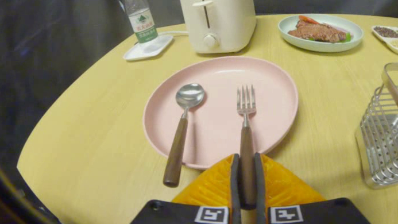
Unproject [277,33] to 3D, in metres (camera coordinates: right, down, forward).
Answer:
(0.195, -0.232, 0.411)

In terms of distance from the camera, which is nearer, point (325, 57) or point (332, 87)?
point (332, 87)

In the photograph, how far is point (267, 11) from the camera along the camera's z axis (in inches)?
22.20

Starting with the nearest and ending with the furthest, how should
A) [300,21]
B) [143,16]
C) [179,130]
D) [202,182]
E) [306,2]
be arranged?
[202,182] < [179,130] < [300,21] < [143,16] < [306,2]

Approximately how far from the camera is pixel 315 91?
0.235m

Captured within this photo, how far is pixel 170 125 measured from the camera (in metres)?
0.260

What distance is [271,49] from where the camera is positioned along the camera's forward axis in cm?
35.4

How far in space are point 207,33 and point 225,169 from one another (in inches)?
12.17

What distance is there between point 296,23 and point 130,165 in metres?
0.507

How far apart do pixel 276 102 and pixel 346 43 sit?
204 mm

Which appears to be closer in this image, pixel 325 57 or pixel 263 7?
pixel 325 57

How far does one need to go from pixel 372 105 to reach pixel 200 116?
8.29 inches

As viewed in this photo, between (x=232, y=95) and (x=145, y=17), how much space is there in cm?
35.3

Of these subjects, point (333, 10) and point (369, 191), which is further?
point (333, 10)

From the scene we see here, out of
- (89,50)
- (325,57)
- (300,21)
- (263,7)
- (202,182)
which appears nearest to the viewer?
(202,182)

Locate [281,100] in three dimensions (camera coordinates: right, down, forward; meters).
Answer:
(0.108, -0.016, 0.231)

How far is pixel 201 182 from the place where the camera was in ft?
0.370

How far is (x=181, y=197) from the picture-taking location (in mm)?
97

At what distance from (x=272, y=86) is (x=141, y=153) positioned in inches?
8.45

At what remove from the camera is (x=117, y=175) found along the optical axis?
223mm

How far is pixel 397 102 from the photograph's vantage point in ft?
0.248

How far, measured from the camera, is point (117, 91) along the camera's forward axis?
0.382m

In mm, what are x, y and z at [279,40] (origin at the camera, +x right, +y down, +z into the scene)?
(183, -190, 377)
